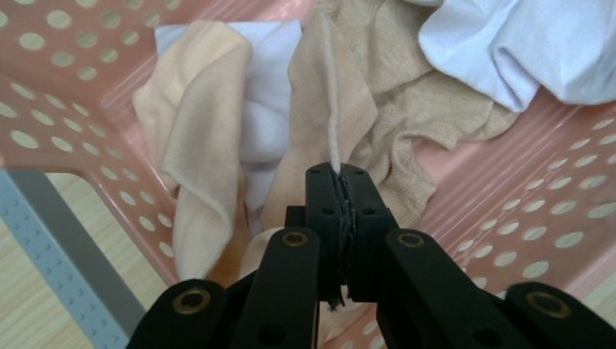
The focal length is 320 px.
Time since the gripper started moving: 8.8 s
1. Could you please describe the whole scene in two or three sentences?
A black gripper is reaching into a pink plastic basket with holes in its sides and is pinching a beige piece of fabric. Other beige and white fabric items, which look like socks or small garments, lie in the basket. Outside it, a grey bar and a light wood-look surface can be seen.
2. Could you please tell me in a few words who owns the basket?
Can't tell from the photo.
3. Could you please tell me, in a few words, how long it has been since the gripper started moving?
8.8 s
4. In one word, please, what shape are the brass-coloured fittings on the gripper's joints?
Round
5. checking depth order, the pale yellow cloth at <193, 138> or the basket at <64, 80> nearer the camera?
pale yellow cloth
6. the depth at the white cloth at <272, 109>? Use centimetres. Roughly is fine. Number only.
16
